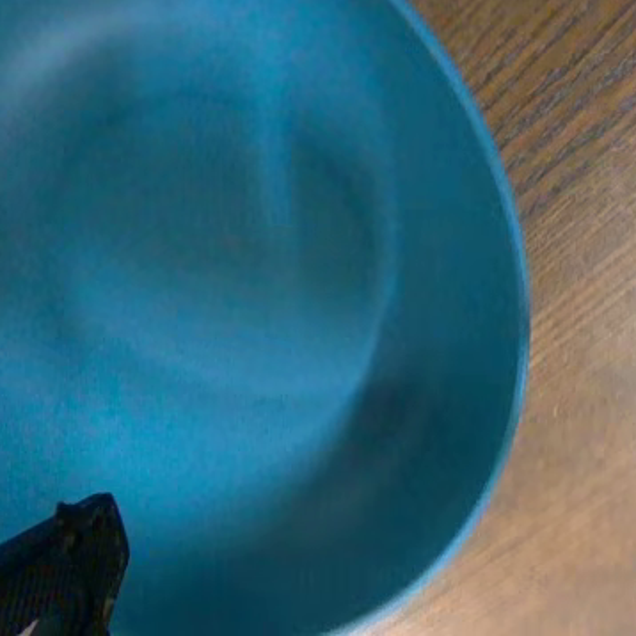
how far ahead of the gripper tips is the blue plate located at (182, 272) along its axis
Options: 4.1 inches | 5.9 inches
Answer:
4.1 inches
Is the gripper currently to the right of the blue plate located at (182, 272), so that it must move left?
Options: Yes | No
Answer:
Yes
